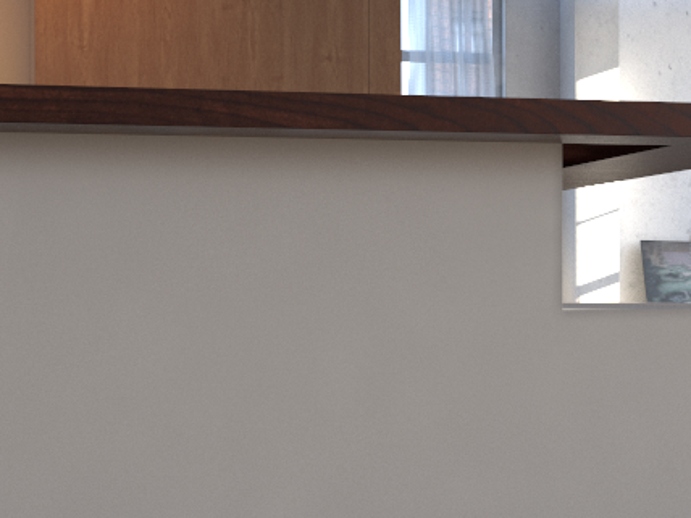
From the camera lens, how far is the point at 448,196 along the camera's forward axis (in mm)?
2118

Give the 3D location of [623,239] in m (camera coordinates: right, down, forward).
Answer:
(2.82, -0.19, 14.55)

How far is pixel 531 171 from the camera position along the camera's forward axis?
2.15 metres

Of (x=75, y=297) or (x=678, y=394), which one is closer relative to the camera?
(x=75, y=297)

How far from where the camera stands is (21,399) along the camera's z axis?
1.96 m

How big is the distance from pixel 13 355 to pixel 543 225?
80 centimetres

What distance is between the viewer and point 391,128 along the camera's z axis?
197 cm

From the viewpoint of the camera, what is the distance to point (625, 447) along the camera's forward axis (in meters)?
2.18

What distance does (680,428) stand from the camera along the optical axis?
2200 mm

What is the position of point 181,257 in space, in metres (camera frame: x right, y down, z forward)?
(-0.23, 0.00, 2.02)

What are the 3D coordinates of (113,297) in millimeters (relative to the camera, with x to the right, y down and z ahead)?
(-324, 54, 1996)

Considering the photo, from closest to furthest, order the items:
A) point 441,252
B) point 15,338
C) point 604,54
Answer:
point 15,338
point 441,252
point 604,54

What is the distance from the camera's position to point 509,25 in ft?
46.9

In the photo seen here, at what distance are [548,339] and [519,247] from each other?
0.48 ft

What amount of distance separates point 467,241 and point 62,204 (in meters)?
0.59

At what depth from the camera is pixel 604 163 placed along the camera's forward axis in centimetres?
254

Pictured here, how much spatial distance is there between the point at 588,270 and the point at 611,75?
1.93 m

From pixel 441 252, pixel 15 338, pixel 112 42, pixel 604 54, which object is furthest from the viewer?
pixel 604 54

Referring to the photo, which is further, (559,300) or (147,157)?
(559,300)

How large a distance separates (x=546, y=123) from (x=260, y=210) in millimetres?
423

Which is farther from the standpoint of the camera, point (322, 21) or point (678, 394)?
point (322, 21)

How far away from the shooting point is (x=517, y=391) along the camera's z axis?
214cm

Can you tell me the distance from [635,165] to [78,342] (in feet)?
3.63
